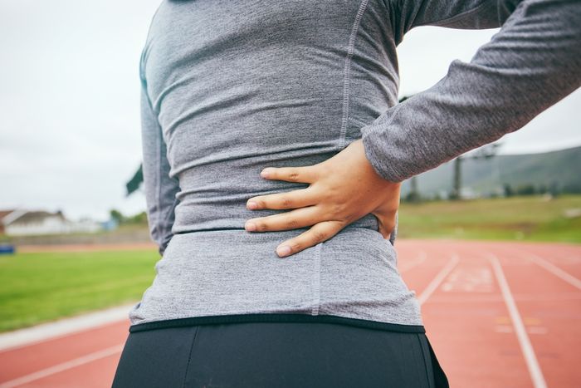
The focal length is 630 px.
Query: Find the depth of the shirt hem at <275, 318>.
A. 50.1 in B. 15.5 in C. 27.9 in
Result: C
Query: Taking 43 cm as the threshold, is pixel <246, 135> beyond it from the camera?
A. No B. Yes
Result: B
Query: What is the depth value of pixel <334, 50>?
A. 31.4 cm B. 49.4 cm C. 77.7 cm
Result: C
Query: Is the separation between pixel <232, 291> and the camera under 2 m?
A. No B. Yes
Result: B
